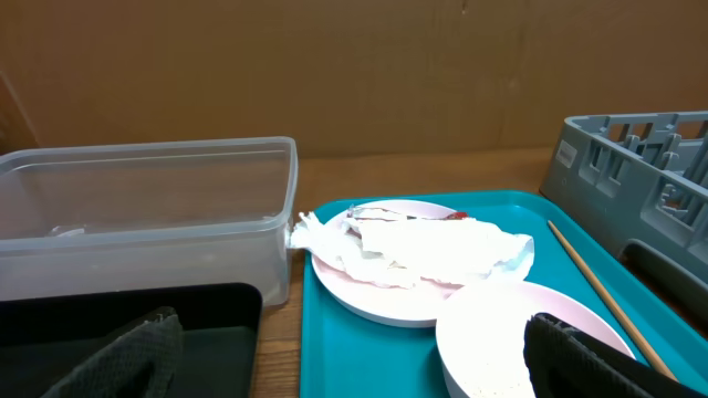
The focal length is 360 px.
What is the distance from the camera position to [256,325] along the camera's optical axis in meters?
0.292

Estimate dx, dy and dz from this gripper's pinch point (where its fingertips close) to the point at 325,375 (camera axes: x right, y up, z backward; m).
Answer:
(-0.020, -0.094, -0.166)

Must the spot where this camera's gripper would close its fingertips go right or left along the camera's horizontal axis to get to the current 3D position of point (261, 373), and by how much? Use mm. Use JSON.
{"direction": "left", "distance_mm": 69}

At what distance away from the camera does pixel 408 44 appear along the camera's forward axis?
53.9 centimetres

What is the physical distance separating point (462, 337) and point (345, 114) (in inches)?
16.57

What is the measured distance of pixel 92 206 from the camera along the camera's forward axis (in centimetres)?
42.8

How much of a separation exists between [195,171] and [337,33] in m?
0.286

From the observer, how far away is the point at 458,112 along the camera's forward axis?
0.598 m

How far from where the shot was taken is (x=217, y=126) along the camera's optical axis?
592mm

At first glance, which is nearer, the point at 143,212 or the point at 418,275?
the point at 418,275

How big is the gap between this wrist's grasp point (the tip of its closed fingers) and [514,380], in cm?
20.2

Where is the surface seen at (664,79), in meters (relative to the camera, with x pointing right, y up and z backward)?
(0.521, 0.204, -0.598)

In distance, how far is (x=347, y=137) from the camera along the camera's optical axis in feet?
2.000

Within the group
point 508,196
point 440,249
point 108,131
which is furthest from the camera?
point 108,131

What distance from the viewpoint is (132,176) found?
1.366 feet

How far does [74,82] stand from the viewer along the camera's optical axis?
1.796 feet

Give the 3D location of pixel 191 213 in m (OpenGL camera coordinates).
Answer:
(-0.204, -0.017, -0.447)

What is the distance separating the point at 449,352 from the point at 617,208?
0.268 metres

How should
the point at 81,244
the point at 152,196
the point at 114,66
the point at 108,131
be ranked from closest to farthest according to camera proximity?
the point at 81,244
the point at 152,196
the point at 114,66
the point at 108,131

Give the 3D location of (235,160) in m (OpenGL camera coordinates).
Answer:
(-0.140, 0.046, -0.420)

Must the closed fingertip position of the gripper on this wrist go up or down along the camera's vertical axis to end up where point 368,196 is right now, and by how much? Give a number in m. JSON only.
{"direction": "up", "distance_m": 0.039}

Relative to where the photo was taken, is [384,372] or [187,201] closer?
[384,372]

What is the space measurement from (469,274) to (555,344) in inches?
9.62

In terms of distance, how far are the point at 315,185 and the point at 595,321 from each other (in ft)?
1.246

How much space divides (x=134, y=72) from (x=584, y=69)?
2.333ft

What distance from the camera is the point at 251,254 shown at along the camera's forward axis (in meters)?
0.279

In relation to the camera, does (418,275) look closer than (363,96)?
Yes
